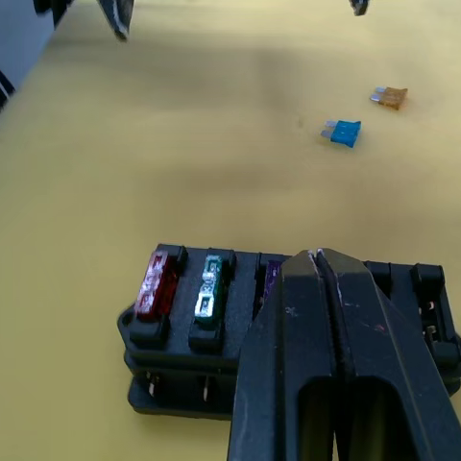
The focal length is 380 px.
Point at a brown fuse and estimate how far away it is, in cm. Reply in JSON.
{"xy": [390, 97], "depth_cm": 21.4}
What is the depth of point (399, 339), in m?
0.064
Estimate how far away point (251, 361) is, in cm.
6.2
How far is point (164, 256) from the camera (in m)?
0.114
